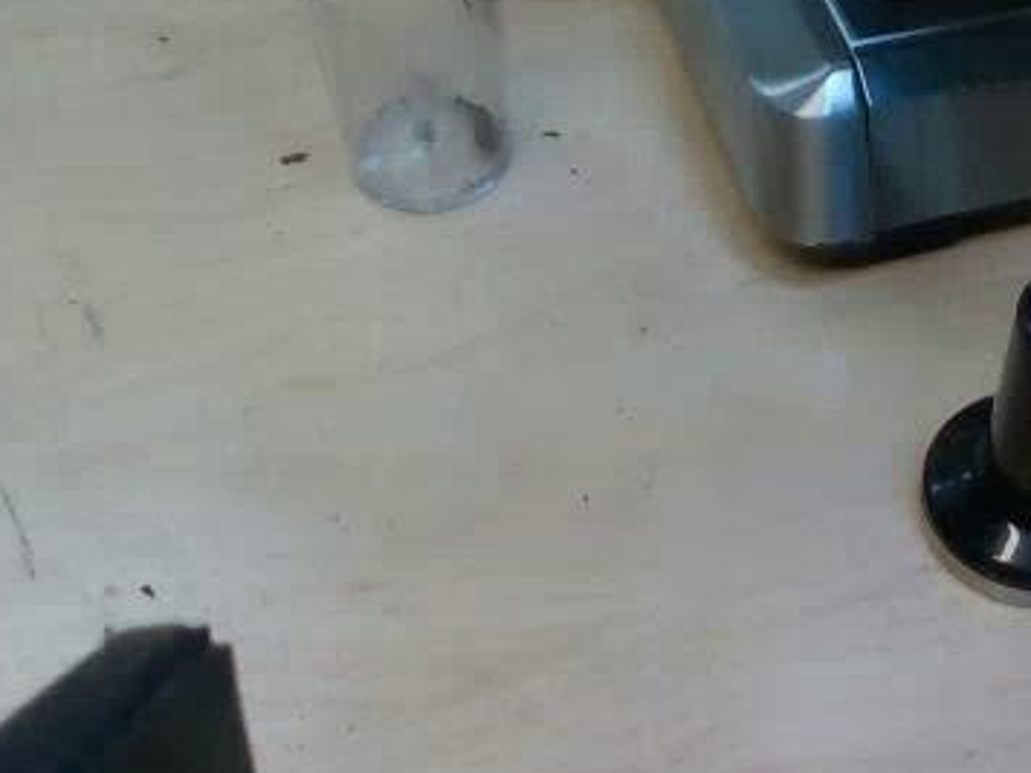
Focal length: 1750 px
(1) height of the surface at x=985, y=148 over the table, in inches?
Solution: 1.3
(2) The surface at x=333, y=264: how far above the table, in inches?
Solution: 0.0
